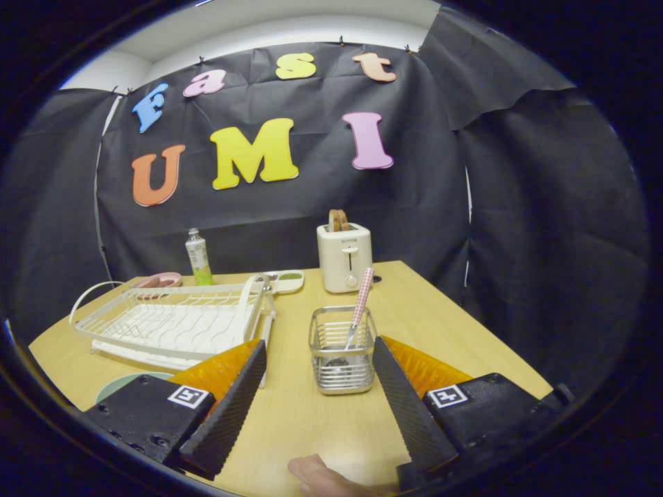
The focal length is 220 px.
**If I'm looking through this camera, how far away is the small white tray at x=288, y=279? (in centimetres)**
61.6

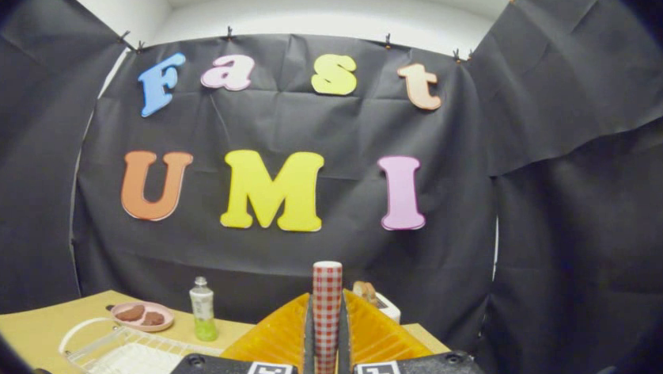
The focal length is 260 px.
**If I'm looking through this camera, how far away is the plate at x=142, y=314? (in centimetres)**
50.2

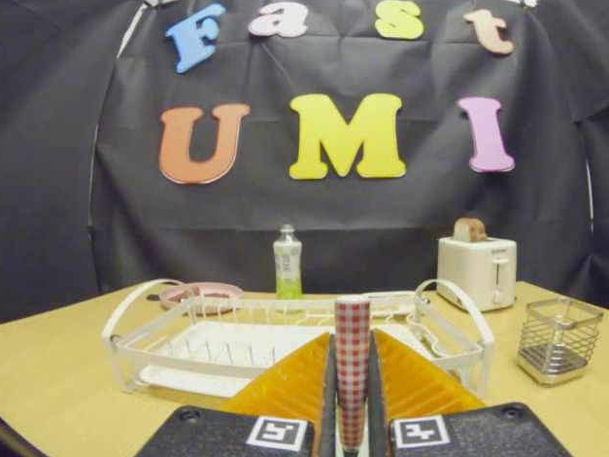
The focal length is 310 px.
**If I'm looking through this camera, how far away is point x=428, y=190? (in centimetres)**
84.4

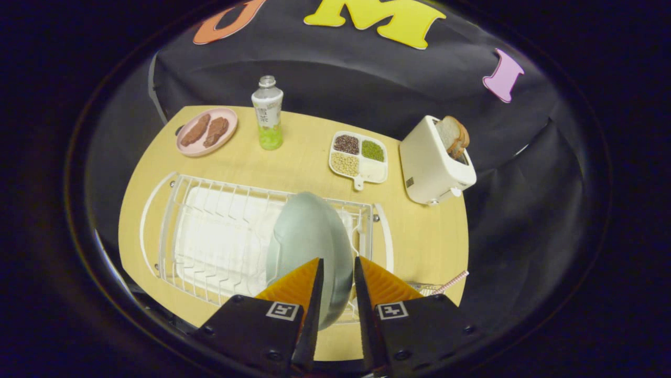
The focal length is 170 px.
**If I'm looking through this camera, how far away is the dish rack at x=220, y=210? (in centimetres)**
28.8

